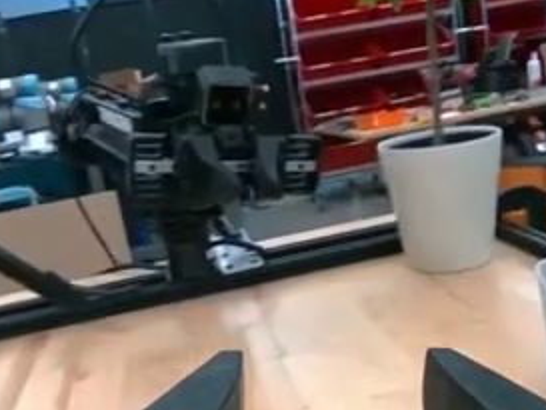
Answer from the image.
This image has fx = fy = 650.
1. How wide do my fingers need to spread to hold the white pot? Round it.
around 11 centimetres
